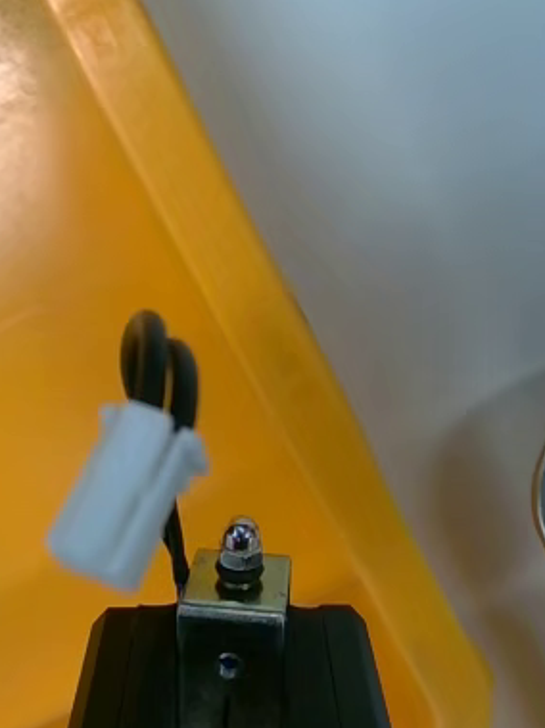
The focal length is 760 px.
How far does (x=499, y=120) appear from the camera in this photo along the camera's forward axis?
8.66 inches

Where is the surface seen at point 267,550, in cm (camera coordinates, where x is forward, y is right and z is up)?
(26.2, -0.2, -6.2)

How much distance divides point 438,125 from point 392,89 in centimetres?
1.8

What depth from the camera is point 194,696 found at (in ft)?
0.336

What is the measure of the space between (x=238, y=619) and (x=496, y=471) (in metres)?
0.182

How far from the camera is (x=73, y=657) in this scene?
0.271 metres

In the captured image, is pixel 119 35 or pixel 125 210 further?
pixel 125 210

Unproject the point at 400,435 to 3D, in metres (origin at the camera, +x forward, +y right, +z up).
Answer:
(0.255, 0.042, -0.023)

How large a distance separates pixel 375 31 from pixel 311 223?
5.8 centimetres

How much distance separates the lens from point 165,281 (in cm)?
22.5

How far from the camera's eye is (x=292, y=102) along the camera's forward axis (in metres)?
0.212

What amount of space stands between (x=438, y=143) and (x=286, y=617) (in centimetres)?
16.2

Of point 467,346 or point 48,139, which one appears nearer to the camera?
point 48,139

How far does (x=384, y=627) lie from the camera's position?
205mm

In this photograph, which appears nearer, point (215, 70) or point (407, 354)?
point (215, 70)

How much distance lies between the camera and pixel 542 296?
242mm

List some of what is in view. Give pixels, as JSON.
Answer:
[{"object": "black cable", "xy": [156, 369]}]

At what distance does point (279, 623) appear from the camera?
100 mm
